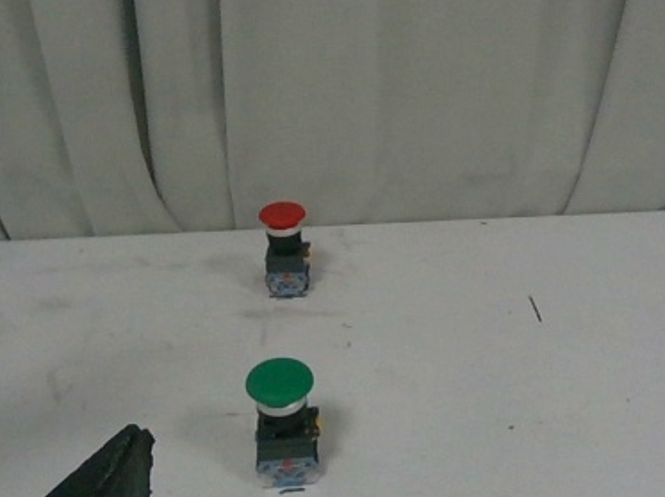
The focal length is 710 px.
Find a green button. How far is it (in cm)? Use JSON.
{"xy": [277, 383], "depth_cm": 40.2}
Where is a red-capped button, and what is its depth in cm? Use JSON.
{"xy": [286, 214], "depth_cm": 57.8}
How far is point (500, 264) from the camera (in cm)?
64.4
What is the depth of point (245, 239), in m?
0.701
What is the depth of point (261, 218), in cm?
57.7
